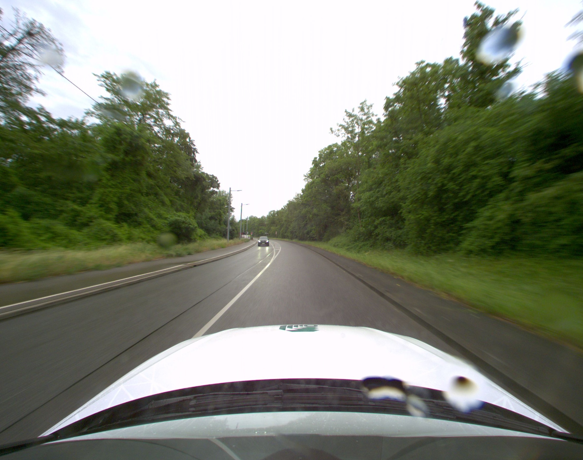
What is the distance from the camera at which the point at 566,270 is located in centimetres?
589

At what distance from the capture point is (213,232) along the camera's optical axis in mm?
45814

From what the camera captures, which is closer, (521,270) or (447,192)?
(521,270)

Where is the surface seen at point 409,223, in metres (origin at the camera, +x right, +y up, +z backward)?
(7.32, 0.40, -14.36)

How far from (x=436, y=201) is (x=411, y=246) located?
356 cm

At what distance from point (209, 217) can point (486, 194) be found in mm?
46092

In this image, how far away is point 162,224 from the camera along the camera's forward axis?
20.5 m

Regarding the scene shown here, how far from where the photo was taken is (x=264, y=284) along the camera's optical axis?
25.2 ft

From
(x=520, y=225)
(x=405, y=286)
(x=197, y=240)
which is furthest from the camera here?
(x=197, y=240)

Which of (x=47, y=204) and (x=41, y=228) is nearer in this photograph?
(x=41, y=228)

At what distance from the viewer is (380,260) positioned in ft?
32.8

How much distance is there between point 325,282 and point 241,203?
163 ft

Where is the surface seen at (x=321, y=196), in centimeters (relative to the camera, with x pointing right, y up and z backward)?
(523, 557, -3995)

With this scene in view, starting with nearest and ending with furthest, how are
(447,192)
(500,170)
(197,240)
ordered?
(500,170), (447,192), (197,240)

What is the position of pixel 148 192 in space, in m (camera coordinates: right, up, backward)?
(-14.44, 3.76, -24.25)

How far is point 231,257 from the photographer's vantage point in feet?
59.1

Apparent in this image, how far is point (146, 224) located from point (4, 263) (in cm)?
1223

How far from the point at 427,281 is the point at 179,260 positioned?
1274cm

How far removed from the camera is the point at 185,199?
122 feet

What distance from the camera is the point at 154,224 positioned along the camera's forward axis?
2010cm

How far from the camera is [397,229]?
1665cm

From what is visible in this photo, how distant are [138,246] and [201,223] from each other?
31.3m

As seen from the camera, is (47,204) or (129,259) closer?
(129,259)
